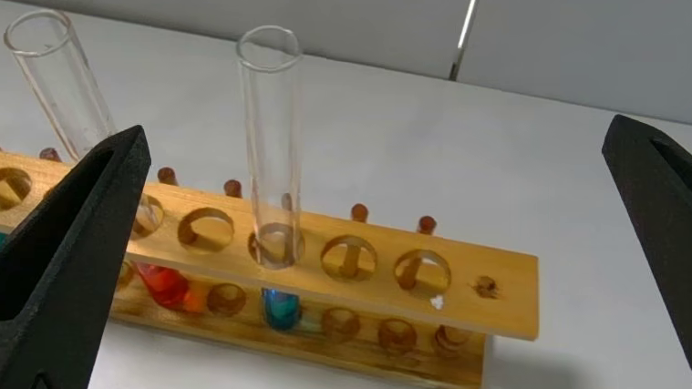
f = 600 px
[request] depth from camera for the surface at [459, 365]
(1) 0.561 m
(2) 1.071 m
(3) 0.294 m
(4) 0.154 m
[reply] 3
[request] Determine the distance from the surface at [594, 87] to the surface at [459, 365].
(1) 0.031 m
(2) 0.115 m
(3) 0.221 m
(4) 0.059 m
[reply] 3
[request] I'd like the distance from the camera to the surface at [668, 268].
(1) 0.104 m
(2) 0.062 m
[reply] 1
[request] How far into the scene is the surface at [249, 290], counting from the camera?
(1) 0.202 m
(2) 0.463 m
(3) 0.134 m
(4) 0.306 m
[reply] 4
